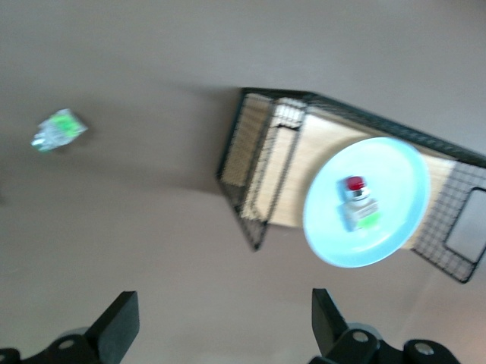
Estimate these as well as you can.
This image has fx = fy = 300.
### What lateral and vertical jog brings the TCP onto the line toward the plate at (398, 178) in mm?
220mm to the right and 50mm up.

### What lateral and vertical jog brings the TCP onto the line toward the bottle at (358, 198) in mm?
150mm to the right and 28mm up.

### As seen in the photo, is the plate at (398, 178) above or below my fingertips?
In the photo, the plate at (398, 178) is above the fingertips.

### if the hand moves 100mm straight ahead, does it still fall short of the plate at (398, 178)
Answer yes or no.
yes

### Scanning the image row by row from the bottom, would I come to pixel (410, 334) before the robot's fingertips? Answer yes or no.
Yes.

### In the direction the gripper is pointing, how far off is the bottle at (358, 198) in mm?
204mm or so.

